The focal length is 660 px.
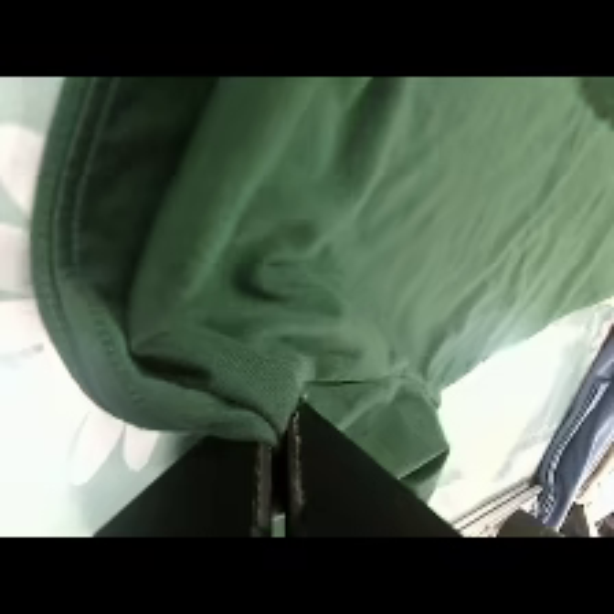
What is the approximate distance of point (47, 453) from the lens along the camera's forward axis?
0.171 meters

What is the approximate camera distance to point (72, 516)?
0.622 ft

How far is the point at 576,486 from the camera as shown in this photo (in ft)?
2.284

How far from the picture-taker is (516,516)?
63.8 cm

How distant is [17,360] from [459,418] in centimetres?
31.8

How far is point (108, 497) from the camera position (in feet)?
0.648

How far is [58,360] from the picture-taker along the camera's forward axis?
16.1cm

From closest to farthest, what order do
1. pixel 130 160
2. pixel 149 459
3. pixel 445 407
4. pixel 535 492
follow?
pixel 130 160 < pixel 149 459 < pixel 445 407 < pixel 535 492

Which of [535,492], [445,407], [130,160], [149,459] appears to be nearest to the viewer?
[130,160]

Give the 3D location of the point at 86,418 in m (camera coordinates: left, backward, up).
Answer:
(0.053, -0.176, -0.027)

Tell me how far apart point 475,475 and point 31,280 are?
43.9cm

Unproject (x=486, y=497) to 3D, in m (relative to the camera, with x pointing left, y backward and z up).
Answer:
(-0.174, -0.572, -0.156)

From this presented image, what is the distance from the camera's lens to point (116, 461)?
7.58 inches

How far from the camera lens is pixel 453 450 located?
437mm

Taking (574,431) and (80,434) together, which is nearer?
(80,434)

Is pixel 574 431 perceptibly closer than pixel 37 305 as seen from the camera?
No

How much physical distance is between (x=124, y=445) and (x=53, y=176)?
0.087 meters

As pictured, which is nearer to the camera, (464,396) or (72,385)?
(72,385)

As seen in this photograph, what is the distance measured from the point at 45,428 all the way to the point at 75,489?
0.027 metres

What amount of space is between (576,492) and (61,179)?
2.313 feet

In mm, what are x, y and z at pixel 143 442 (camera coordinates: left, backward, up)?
(43, -198, -38)

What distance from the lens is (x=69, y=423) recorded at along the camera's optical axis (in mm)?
172
